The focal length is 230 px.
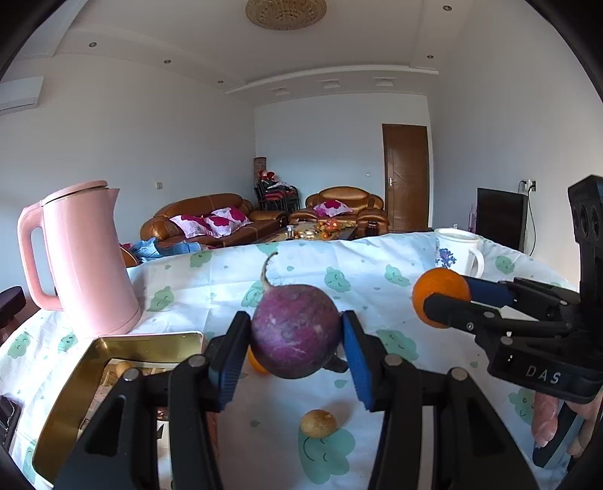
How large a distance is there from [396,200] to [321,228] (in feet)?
8.450

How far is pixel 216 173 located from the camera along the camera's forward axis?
3471 millimetres

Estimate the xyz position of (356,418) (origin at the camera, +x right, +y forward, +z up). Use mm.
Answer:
(52, 155, -136)

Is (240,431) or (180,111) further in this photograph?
(180,111)

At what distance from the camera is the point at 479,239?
1.079 feet

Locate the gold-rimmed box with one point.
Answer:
[72, 380]

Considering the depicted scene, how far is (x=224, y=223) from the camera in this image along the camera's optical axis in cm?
270.4

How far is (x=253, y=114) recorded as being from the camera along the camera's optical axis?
13.886ft

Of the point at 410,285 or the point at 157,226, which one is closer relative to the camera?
the point at 410,285

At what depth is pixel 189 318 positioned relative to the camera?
0.311 metres

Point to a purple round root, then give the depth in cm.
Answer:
(296,331), 9.4 cm

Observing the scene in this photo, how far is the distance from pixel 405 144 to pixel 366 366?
459.7 cm

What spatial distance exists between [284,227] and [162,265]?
3.274m

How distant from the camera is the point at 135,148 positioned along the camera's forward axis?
79.08 inches

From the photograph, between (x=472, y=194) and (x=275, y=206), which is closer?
(x=472, y=194)

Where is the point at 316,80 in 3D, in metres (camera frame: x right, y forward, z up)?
(0.371, 3.093, 3.048)

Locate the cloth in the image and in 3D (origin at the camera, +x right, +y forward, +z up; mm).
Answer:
(376, 297), at (131, 353, -64)

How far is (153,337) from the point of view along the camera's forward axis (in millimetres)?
202

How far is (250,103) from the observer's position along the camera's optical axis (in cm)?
396.8

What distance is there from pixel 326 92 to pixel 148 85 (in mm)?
3203
